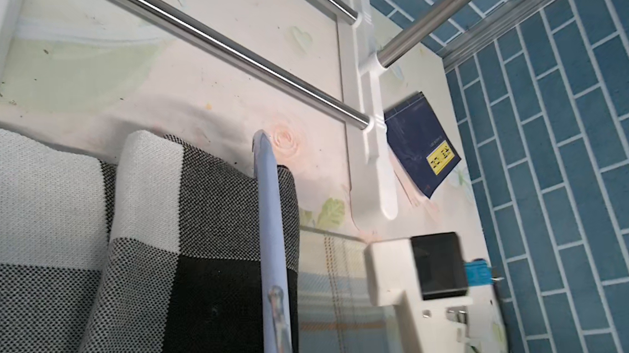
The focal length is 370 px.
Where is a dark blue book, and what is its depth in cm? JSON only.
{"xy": [427, 155], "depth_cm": 58.3}
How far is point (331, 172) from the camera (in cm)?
43.4
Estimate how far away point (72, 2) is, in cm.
29.2
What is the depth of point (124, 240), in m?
0.235
